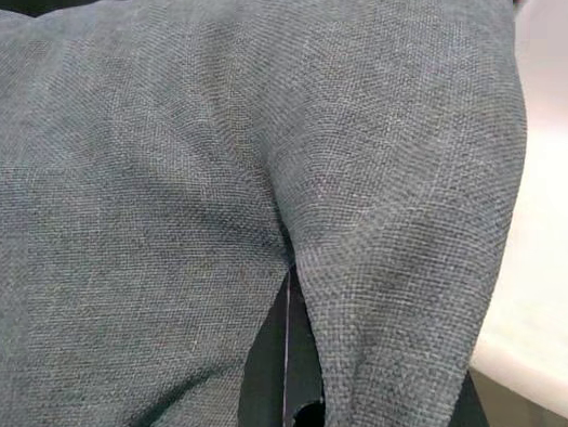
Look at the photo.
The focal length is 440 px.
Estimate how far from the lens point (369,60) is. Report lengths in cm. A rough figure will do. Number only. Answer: 10
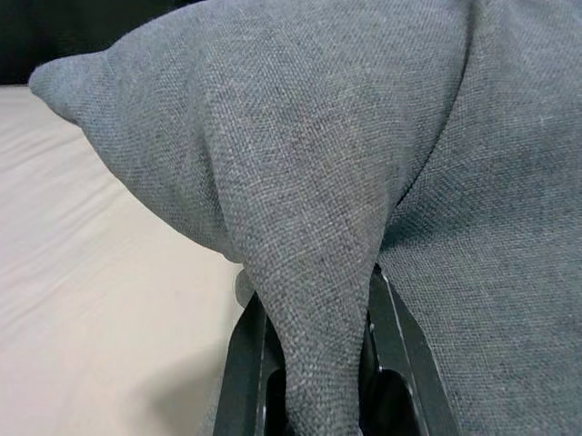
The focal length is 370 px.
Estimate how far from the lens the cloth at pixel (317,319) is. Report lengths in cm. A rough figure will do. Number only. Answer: 7
